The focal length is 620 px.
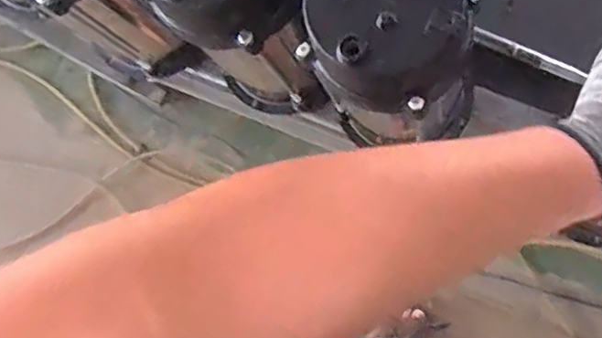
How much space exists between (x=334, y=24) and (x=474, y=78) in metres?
0.254

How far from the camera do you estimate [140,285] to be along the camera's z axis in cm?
25.0

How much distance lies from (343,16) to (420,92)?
0.255 feet

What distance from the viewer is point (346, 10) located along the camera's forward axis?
0.414 meters

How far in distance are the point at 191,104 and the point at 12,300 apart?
1.300 metres

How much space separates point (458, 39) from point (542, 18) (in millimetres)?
273

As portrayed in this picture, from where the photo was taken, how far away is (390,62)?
41.6 cm

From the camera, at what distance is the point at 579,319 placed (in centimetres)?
129.9

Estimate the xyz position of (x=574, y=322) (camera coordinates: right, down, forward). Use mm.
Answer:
(594, 336, 1303)

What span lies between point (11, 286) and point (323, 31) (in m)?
0.249

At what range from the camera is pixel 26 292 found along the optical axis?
0.817 feet

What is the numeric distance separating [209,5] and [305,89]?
18.9 cm

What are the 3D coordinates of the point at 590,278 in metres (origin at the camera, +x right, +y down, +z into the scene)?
(0.630, 0.240, 1.292)

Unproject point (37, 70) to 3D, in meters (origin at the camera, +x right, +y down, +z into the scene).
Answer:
(-0.639, -0.251, 1.658)

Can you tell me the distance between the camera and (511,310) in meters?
1.370

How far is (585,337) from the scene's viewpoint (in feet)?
4.220

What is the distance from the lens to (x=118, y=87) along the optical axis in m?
1.460

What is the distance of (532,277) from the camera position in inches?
53.44
